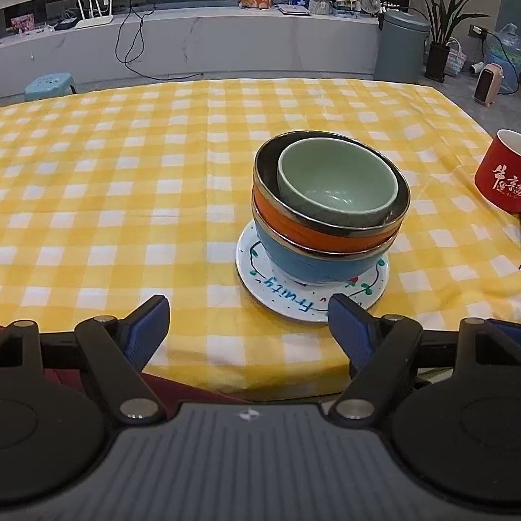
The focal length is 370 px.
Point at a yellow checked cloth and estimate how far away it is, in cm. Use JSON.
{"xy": [58, 212], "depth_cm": 41.5}
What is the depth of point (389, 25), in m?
1.569
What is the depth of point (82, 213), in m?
0.415
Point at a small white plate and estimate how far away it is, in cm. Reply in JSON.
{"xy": [297, 301], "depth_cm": 31.7}
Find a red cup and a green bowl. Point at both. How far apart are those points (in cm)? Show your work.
Red cup: pixel (508, 174), depth ≈ 39.8 cm
Green bowl: pixel (330, 179), depth ≈ 31.6 cm
Gap in the image plane ≈ 27.2 cm
Depth gap = 39.8 - 31.6 = 8.2 cm
Distance = √(gap in the image plane² + depth gap²) = √(27.2² + 8.2²) = 28.4 cm
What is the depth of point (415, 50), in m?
1.582
